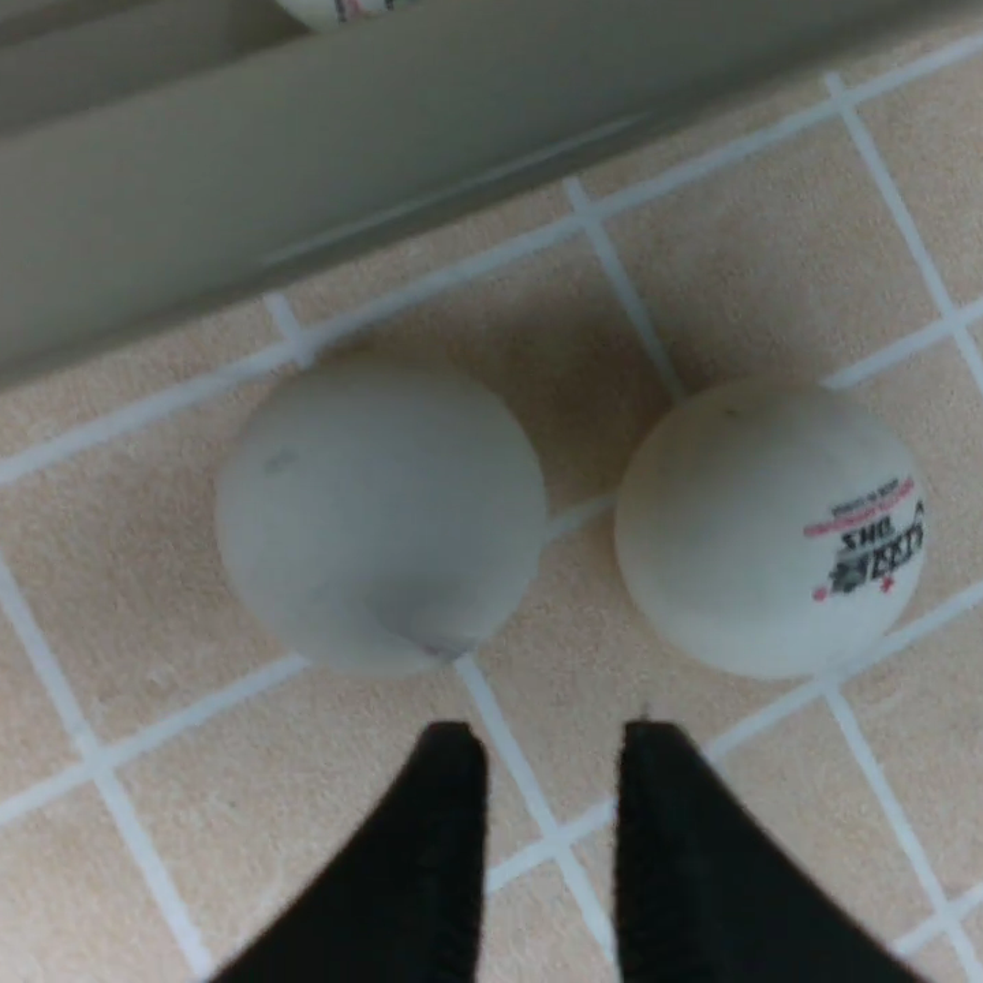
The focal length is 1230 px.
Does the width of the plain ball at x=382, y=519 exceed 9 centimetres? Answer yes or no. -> No.
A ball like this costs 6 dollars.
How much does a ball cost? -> 6 dollars
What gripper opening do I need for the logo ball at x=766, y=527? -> 3.9 centimetres.
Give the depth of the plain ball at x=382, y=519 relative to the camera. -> 13.5 centimetres.
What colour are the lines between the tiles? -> The lines between the tiles are white.
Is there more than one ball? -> Yes, there is.
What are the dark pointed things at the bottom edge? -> They are the fingers of the gripper.
